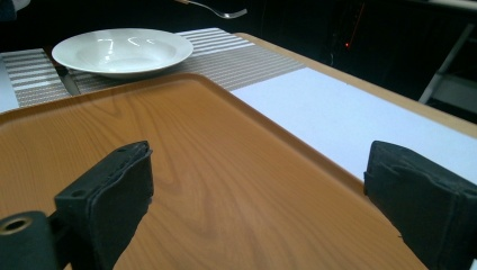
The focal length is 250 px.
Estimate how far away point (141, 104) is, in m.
0.32
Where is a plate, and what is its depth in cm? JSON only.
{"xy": [120, 51], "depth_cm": 43.8}
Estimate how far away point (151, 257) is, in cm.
16.8
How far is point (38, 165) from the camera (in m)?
0.22
